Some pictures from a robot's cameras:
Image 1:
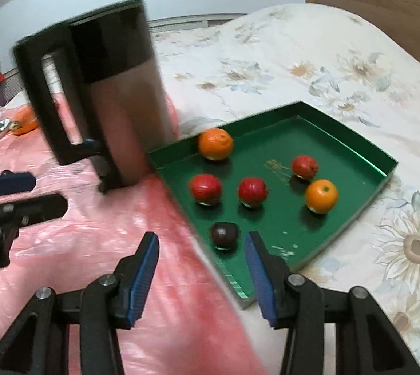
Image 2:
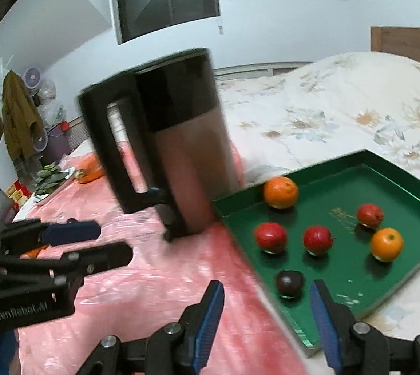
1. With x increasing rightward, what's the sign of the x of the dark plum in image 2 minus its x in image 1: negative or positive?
Positive
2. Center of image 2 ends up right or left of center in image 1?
Left
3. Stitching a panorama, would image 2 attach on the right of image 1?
No
